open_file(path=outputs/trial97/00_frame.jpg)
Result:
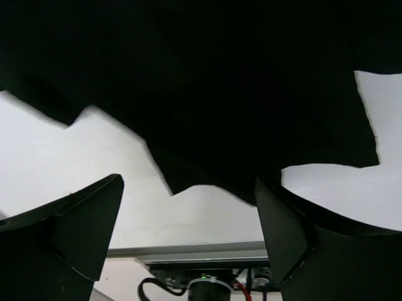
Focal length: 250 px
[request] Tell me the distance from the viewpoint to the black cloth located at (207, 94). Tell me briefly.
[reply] Around 16.6 centimetres.
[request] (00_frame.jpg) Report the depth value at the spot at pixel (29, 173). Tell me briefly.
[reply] The spot at pixel (29, 173) sits about 27.5 centimetres away.
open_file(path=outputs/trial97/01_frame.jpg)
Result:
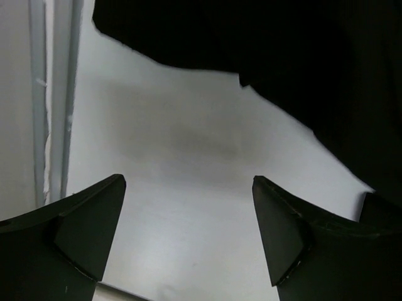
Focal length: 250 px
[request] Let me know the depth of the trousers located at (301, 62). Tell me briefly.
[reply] Close to 12.7 centimetres.
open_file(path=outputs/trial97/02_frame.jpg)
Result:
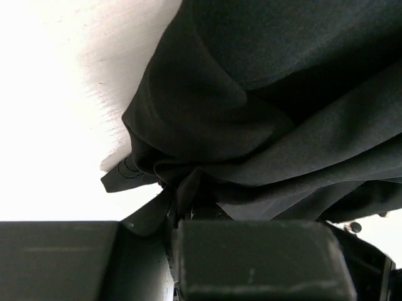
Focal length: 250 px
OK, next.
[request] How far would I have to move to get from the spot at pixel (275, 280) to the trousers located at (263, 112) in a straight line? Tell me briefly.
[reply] Estimated: 8.6 centimetres.
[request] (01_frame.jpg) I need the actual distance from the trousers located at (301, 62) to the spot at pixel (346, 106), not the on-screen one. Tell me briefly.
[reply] Looks like 3.5 centimetres.
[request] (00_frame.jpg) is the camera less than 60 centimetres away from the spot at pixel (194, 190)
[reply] yep
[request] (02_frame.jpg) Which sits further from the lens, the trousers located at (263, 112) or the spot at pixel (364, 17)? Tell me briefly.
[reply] The more distant is the trousers located at (263, 112).
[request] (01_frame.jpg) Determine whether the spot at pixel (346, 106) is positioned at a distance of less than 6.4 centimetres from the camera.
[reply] nope
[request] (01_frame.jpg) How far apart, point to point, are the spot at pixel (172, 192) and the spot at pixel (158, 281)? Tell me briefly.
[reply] That's roughly 17.2 centimetres.
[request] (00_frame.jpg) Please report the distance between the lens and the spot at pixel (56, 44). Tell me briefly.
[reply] 15.6 centimetres from the camera.
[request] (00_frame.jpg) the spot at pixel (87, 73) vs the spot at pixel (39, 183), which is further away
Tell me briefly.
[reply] The spot at pixel (39, 183).
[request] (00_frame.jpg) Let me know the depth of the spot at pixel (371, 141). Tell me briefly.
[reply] 16.4 centimetres from the camera.
